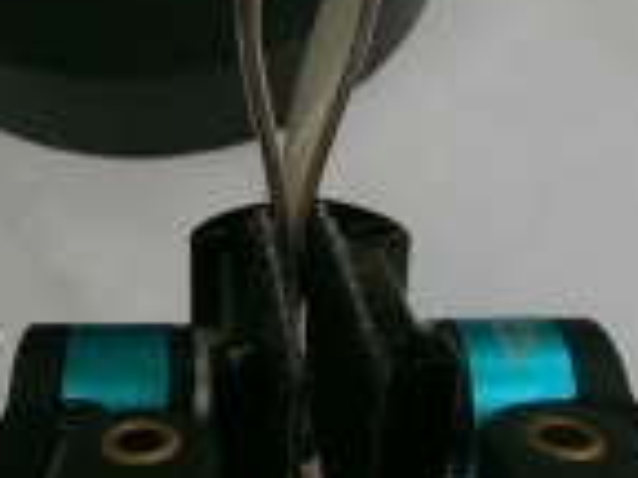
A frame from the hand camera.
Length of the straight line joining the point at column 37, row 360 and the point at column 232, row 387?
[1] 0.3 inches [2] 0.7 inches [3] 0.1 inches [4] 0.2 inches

[2]

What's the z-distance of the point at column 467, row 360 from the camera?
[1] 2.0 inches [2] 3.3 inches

[2]

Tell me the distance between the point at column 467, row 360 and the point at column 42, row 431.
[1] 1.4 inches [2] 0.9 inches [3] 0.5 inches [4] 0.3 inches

[1]

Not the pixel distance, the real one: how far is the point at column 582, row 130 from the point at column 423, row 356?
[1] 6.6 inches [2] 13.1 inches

[1]

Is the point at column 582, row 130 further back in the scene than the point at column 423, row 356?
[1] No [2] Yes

[2]

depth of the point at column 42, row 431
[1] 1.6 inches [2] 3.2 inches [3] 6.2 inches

[2]

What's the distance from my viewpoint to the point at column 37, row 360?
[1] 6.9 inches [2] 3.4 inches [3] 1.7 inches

[2]

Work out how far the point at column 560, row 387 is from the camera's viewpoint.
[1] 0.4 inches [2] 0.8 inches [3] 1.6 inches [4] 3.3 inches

[4]

